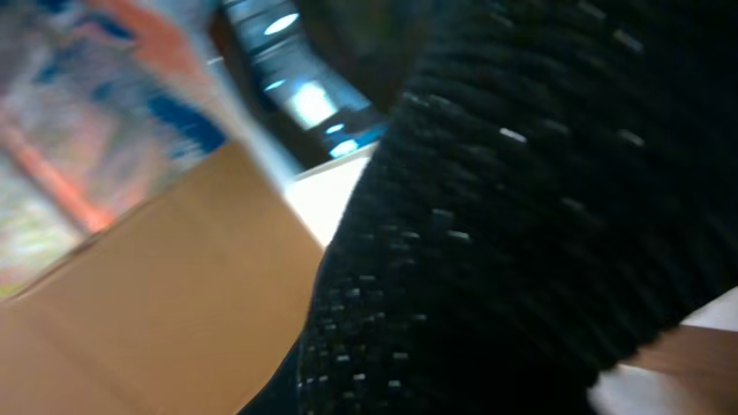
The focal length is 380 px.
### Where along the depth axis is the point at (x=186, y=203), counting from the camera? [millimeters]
989 mm.

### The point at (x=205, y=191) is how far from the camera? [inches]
40.1 in.

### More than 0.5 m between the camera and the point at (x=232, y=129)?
Yes.

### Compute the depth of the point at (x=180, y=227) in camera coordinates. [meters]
0.974 m.

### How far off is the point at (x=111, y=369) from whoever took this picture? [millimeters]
860 mm.

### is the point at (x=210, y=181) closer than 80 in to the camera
Yes.

